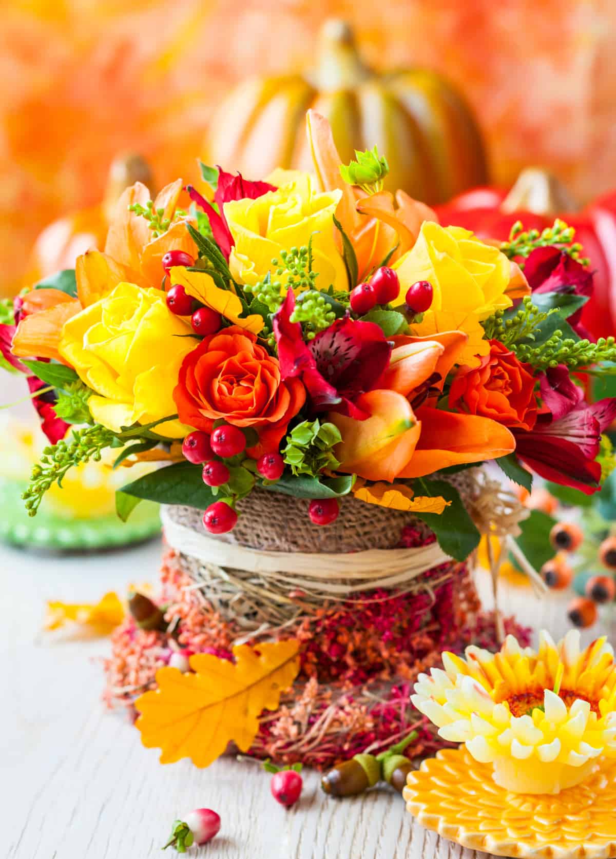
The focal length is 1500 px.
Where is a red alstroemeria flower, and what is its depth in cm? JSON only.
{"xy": [331, 359], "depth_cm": 56.0}
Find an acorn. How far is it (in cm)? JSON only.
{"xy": [352, 776], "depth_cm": 61.4}
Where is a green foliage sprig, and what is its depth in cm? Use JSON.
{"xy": [64, 461], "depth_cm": 56.8}
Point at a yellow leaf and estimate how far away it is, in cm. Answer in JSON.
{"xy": [215, 701], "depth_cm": 63.0}
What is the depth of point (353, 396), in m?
0.564
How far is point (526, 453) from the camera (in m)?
0.612
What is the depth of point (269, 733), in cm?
63.6
